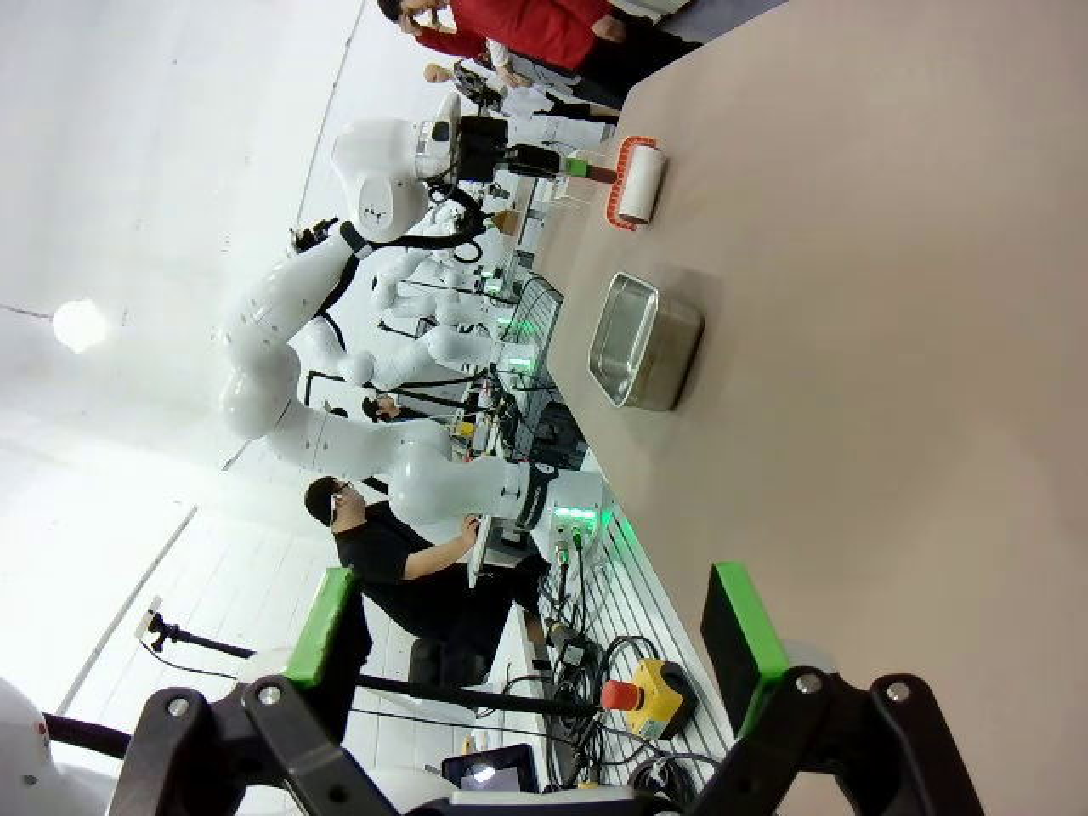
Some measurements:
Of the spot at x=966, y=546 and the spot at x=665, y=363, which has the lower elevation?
The spot at x=966, y=546.
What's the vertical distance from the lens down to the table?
266 millimetres.
